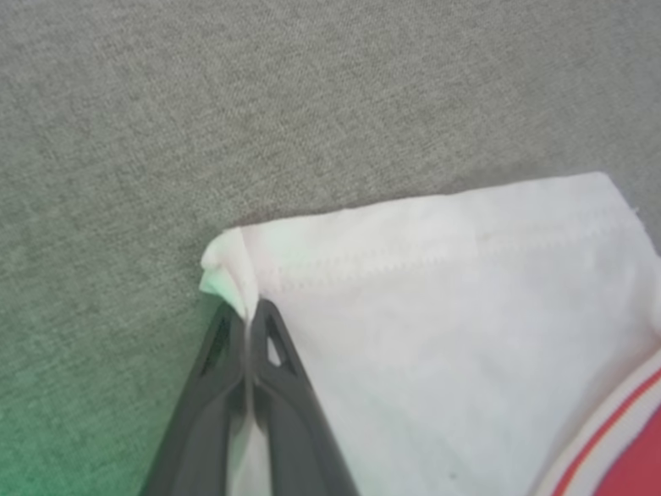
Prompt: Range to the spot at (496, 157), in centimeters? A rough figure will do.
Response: Depth: 16cm.

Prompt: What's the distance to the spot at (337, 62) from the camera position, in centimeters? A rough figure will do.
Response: 14cm from the camera.

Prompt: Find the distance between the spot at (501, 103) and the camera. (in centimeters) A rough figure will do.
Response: About 16cm from the camera.

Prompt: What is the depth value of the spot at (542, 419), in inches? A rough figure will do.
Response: I'd estimate 6in.

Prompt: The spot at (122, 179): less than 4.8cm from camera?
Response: No.

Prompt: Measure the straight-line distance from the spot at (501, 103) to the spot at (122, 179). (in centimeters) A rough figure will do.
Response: Roughly 14cm in a straight line.

